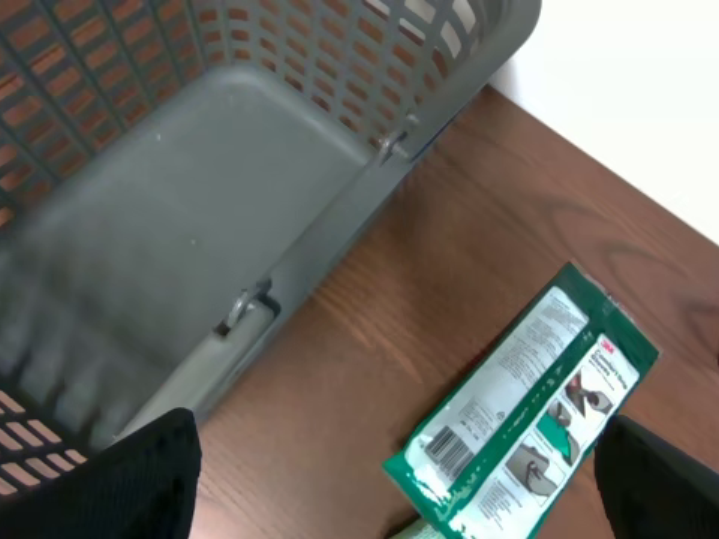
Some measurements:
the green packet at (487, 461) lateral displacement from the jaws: 2.9 in right
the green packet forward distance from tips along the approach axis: 9.3 in
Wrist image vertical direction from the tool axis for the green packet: down
